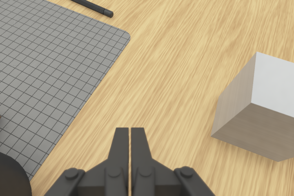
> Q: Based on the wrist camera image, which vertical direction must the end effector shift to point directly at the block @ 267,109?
In the picture, up.
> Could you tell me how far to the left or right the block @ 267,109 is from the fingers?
Should be 8cm right.
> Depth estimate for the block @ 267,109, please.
Its depth is about 11cm.
